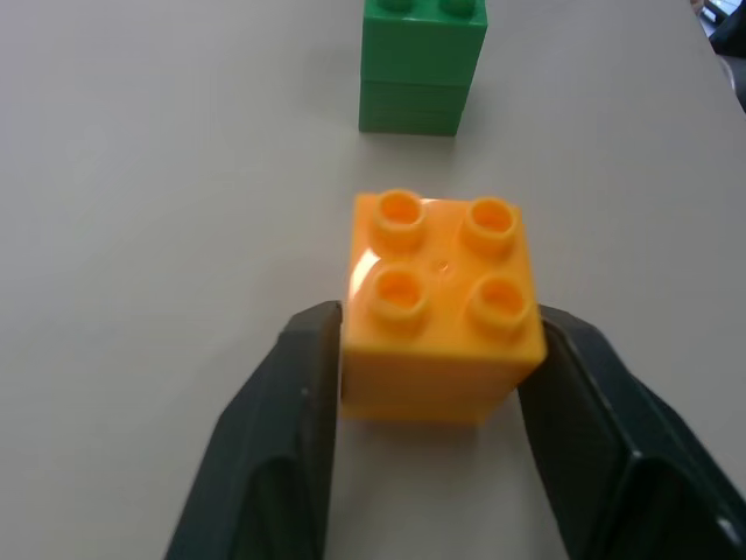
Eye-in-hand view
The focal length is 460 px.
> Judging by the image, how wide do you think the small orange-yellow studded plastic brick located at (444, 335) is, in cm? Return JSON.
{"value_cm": 3.3}
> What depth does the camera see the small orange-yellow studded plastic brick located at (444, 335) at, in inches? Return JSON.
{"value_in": 3.0}
